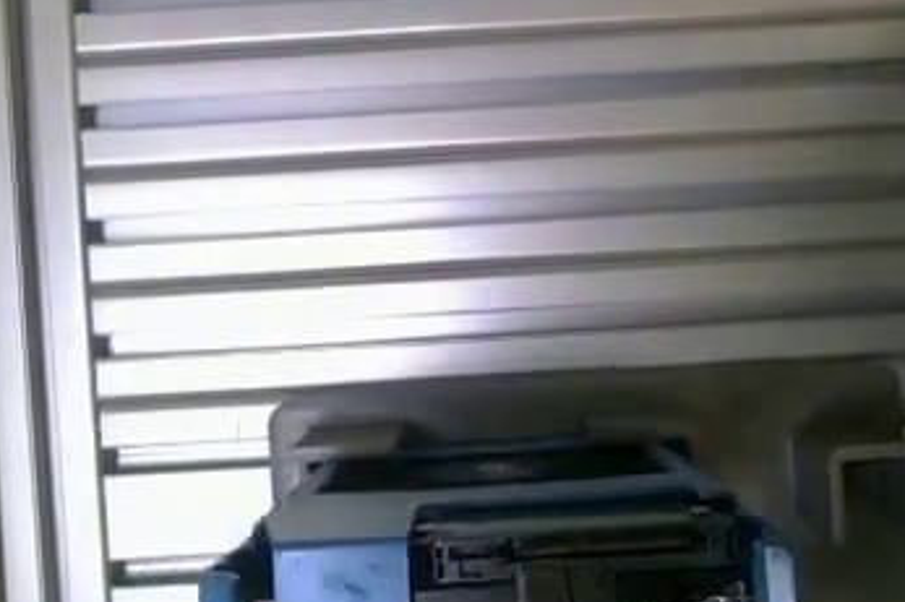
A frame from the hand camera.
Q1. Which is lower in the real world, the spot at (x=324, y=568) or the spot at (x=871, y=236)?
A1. the spot at (x=871, y=236)

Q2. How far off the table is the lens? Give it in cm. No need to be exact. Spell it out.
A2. thirty-five centimetres

